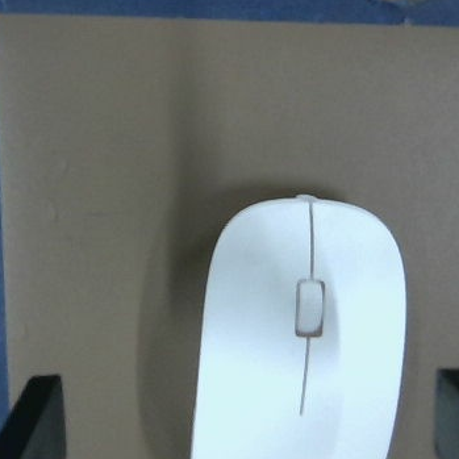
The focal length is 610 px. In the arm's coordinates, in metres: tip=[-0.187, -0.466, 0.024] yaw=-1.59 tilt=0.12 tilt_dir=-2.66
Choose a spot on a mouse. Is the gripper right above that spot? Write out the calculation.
Mouse: at (307, 304)
Where the gripper would land: (244, 380)
Gap right in the image ≈ 0.017 m
Gap up in the image ≈ 0.021 m
Image right, in the arm's axes = (cos(yaw), sin(yaw)) = (cos(-1.59), sin(-1.59)) = (-0.019, -1.000)
Image up, in the arm's axes = (-sin(yaw), cos(yaw)) = (1.000, -0.019)
Move = gap right · image right + gap up · image up = 0.017 · (-0.019, -1.000) + 0.021 · (1.000, -0.019) = (0.021, -0.017) m
New position = tip + move = (-0.187, -0.466) + (0.021, -0.017) = (-0.166, -0.483) m
Length of the move = √(0.021² + (-0.017)²) = 0.027 m
Lined up (within 0.02 m)? 0.027 ≥ 0.02, so no
